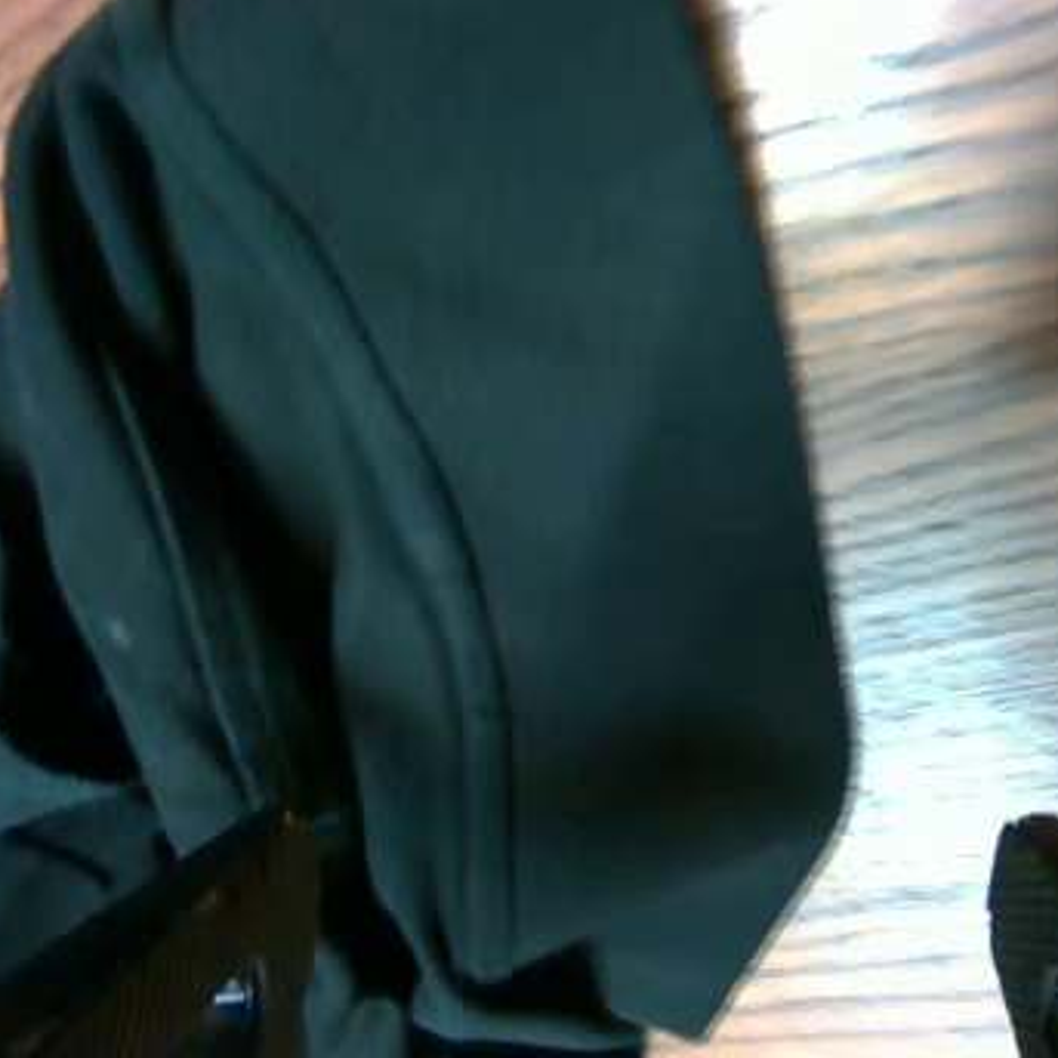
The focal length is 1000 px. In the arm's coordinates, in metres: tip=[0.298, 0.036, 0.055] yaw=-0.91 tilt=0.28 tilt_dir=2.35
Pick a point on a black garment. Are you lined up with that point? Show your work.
Black garment: pixel (300, 522)
Where the gripper would land: (765, 561)
Offset right in the image ≈ -0.064 m
Offset up in the image ≈ 0.007 m
Image right, in the arm's axes = (cos(yaw), sin(yaw)) = (cos(-0.91), sin(-0.91)) = (0.614, -0.790)
Image up, in the arm's axes = (-sin(yaw), cos(yaw)) = (0.790, 0.614)
Move = offset right * image right + offset up * image up = -0.064 * (0.614, -0.790) + 0.007 * (0.790, 0.614) = (-0.034, 0.055) m
New position = tip + move = (0.298, 0.036) + (-0.034, 0.055) = (0.264, 0.091) m
Distance to move = sqrt((-0.034)^2 + 0.055^2) = 0.065 m
Lined up (within 0.02 m)? 0.065 >= 0.02, so no
